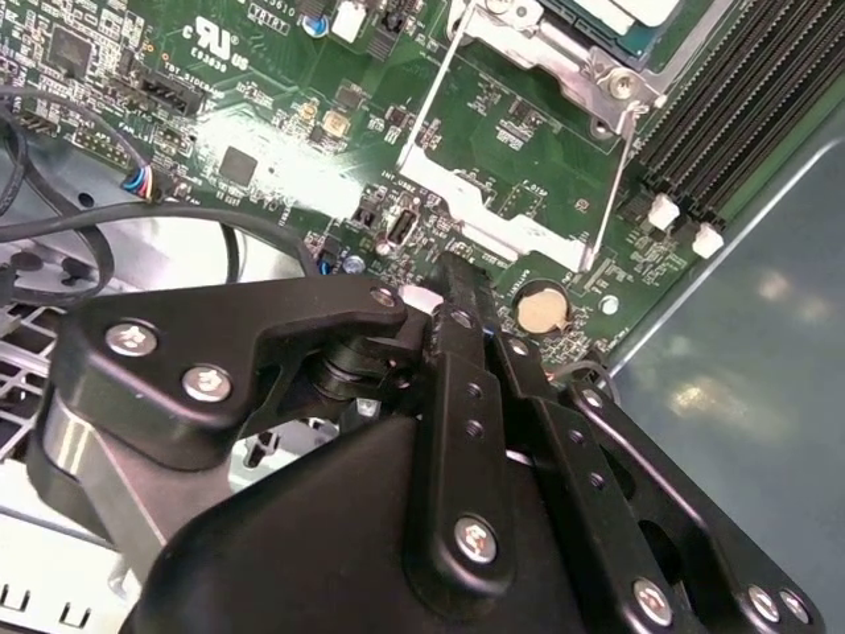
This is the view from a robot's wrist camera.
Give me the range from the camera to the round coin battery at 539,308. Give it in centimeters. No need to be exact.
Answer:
Somewhere near 20 centimeters.
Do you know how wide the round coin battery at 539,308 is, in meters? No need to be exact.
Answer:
It's about 0.02 meters across.
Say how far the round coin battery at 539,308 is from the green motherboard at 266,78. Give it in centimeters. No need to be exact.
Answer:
It's about 13 centimeters.
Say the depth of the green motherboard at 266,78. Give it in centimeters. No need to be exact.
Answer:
The depth is 17 centimeters.
